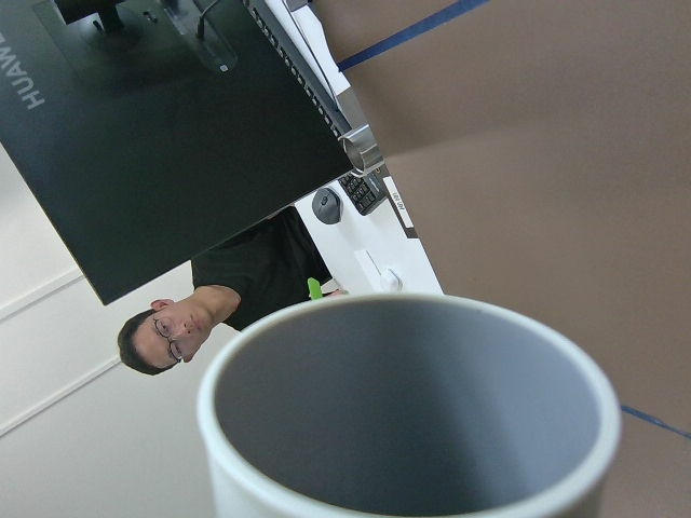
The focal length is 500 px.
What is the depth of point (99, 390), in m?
2.248
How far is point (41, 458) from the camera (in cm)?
215.4
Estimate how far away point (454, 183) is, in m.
0.520
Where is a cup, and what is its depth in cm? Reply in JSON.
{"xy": [387, 404], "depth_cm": 15.8}
